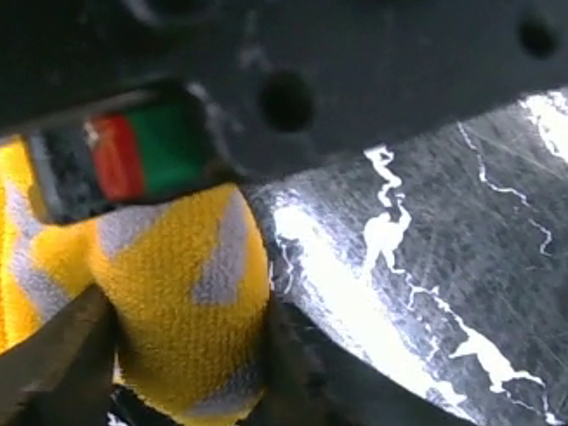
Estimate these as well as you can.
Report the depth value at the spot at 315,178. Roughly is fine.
17 cm
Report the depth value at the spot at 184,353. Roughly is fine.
13 cm
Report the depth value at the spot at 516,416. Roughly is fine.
17 cm
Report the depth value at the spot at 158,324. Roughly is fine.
13 cm
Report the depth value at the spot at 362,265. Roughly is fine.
17 cm
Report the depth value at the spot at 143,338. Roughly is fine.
13 cm
